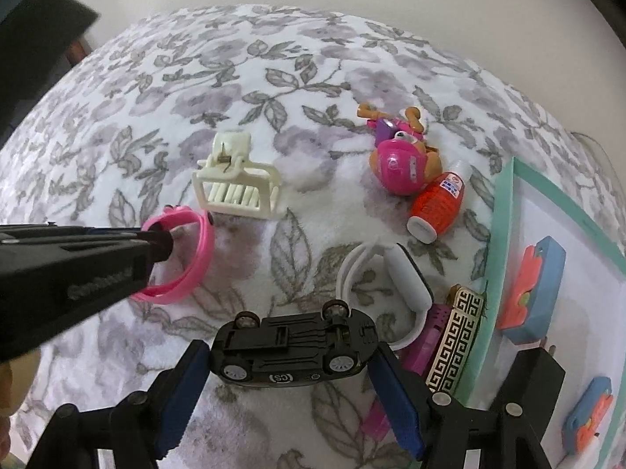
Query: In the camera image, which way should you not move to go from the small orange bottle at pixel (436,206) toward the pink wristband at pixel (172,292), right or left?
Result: right
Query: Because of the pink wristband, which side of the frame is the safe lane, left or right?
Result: right
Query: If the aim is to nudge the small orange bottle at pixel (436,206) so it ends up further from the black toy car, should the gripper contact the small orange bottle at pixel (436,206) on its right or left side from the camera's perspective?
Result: left
